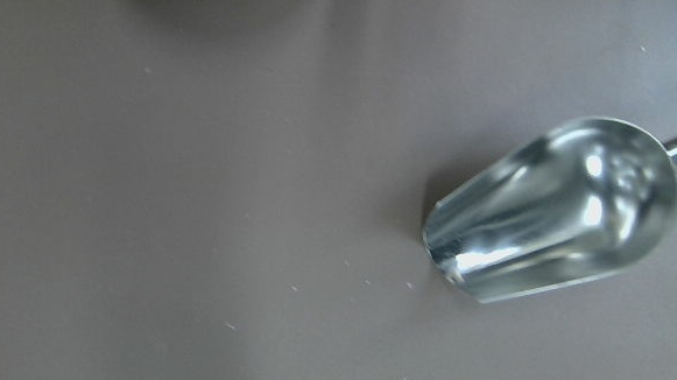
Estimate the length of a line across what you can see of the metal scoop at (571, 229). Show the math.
True size ≈ 9.7 cm
Edges: (525, 147), (599, 278)
Apparent size = √((599 − 525)² + (278 − 147)²) = 150 px
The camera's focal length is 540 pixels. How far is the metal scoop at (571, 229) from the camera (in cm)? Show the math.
Depth = focal length × true size / apparent size = 540 × 9.7 / 150 = 34.9 cm
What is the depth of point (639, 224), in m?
0.33
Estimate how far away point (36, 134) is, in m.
0.34
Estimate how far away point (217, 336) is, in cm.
34.7
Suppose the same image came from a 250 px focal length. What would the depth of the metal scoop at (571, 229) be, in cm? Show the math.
Depth = focal length × true size / apparent size = 250 × 9.7 / 150 = 16.2 cm
